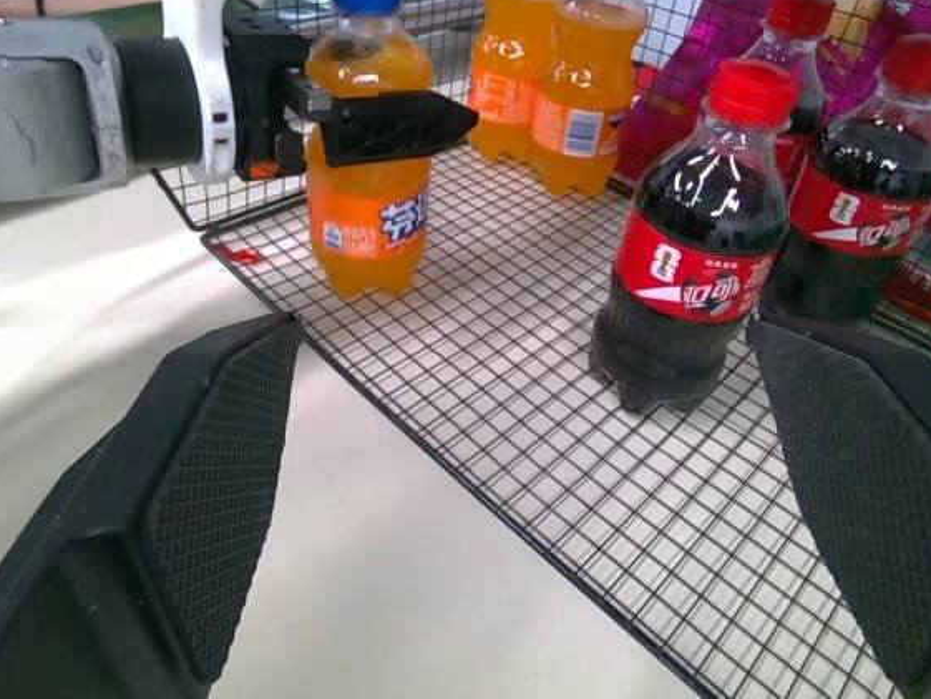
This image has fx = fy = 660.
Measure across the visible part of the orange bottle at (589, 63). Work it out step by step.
True size ≈ 5.1 cm
Endpoints: (557, 56), (633, 73)
Size in the image = √((633 − 557)² + (73 − 56)²) = 78 px
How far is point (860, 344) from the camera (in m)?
0.08
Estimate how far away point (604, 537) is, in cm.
26.4
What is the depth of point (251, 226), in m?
0.41
